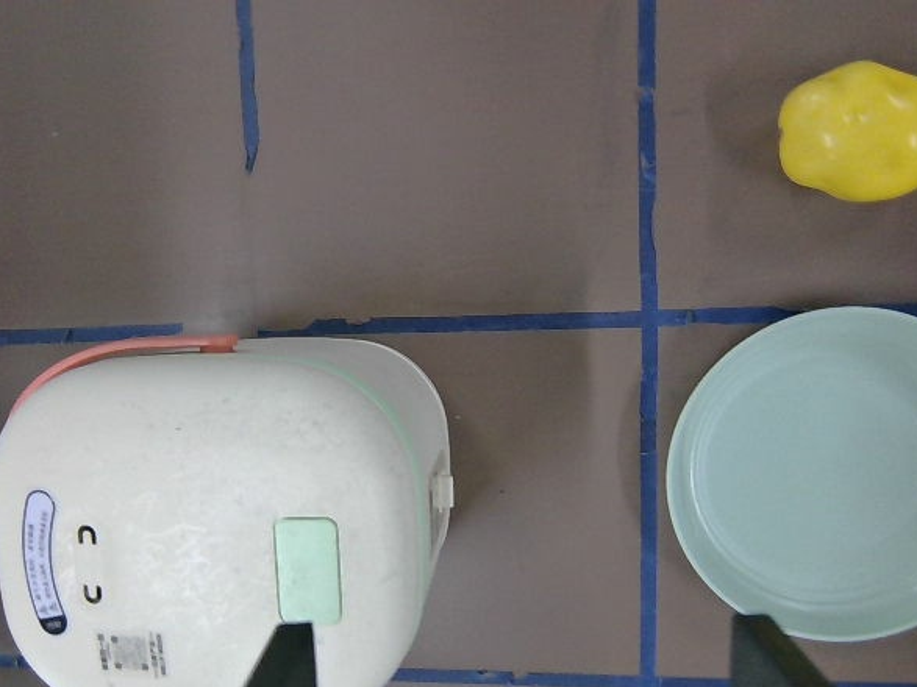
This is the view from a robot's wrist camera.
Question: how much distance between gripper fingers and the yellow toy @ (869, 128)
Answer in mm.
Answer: about 341 mm

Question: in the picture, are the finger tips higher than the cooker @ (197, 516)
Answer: no

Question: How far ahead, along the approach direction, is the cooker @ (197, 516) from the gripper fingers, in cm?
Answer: about 13.3 cm

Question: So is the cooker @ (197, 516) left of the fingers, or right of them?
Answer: left

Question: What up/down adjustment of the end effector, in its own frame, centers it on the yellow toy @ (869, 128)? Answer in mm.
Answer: up 165 mm

